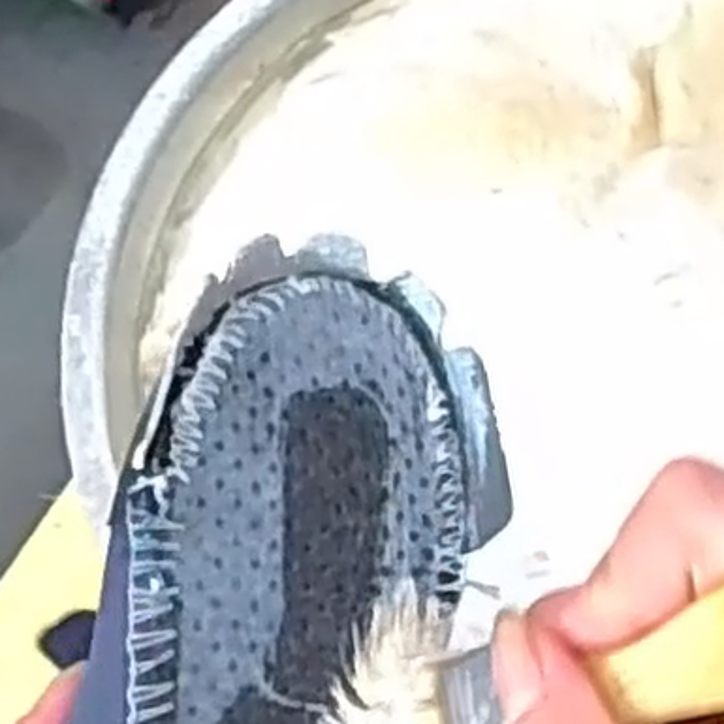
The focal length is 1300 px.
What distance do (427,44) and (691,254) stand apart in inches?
5.14

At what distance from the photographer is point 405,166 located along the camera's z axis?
18.86 inches

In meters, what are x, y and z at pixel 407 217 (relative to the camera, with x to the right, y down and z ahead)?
(0.016, -0.053, 0.470)

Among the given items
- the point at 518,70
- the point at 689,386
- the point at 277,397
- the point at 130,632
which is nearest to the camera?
the point at 130,632

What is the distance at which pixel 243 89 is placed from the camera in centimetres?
47.8

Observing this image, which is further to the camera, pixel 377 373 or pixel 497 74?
pixel 497 74

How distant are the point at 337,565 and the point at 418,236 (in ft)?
0.669

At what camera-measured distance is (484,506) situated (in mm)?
308

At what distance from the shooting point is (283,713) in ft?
0.890

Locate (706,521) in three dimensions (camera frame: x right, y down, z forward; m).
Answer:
(0.057, 0.026, 0.214)

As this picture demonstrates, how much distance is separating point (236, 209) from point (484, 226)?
0.091 metres

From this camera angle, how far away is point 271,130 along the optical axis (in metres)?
0.489

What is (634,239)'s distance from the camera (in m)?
0.459

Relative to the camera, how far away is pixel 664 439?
0.431 meters

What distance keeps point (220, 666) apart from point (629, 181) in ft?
0.876

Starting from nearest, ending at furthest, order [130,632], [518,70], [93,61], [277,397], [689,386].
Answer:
1. [130,632]
2. [277,397]
3. [689,386]
4. [518,70]
5. [93,61]

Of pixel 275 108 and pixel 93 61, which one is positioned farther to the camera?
pixel 93 61

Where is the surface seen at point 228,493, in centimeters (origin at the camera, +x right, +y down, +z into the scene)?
(-2.8, 2.7, 27.7)

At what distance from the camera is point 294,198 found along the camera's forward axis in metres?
0.477

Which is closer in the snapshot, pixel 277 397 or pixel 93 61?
pixel 277 397

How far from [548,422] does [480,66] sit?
0.468ft

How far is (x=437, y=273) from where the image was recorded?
460 mm

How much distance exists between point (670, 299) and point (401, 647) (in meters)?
0.209
